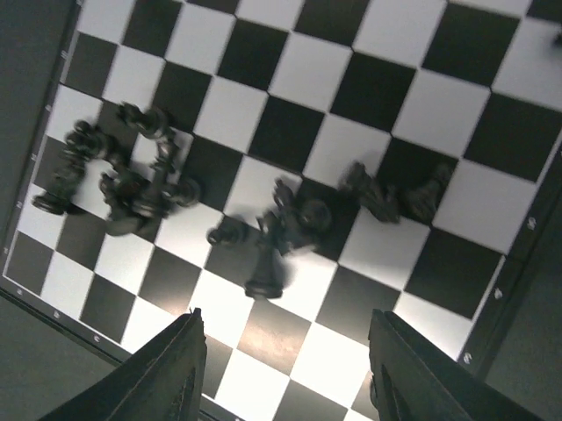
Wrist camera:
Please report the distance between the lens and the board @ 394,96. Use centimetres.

It's roughly 15.6 cm from the lens.

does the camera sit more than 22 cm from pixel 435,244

no

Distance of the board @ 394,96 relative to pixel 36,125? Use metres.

Approximately 0.208 m.

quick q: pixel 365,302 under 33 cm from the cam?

yes

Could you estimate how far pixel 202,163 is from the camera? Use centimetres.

Pixel 202,163 sits about 18.0 cm away.

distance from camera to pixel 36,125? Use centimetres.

20.8 cm, roughly.

